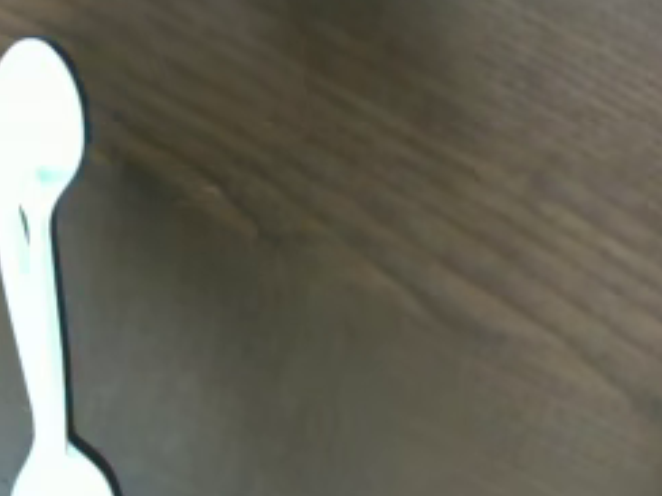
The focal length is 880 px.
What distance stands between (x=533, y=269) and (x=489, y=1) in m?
0.115

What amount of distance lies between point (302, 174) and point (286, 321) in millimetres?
59

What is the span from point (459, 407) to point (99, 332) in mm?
141

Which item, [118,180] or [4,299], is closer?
[4,299]

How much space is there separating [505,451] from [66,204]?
193 mm

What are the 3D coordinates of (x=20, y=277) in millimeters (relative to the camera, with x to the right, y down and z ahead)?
(-116, 11, 316)

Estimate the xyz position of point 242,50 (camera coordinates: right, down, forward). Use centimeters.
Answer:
(-3.7, -8.0, 36.0)

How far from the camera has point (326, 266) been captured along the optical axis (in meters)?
0.352

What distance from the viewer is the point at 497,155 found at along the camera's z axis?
381 millimetres

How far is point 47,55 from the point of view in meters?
0.327

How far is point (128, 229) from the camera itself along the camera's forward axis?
333 millimetres

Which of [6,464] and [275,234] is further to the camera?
[275,234]

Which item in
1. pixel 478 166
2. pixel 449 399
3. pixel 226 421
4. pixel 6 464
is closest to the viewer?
pixel 6 464

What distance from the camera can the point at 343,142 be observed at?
0.364 m

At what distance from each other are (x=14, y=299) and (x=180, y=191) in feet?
0.251

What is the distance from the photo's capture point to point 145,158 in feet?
1.114

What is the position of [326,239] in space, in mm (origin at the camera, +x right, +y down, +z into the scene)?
(-3, -3, 354)

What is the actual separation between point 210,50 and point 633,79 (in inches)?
7.03

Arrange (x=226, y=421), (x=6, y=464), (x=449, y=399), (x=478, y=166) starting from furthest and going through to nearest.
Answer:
(x=478, y=166)
(x=449, y=399)
(x=226, y=421)
(x=6, y=464)

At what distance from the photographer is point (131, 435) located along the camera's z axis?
1.044ft

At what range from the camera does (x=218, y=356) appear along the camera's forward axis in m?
0.333

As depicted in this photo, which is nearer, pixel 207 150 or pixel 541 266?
pixel 207 150

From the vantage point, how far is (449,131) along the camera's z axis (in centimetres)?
37.7
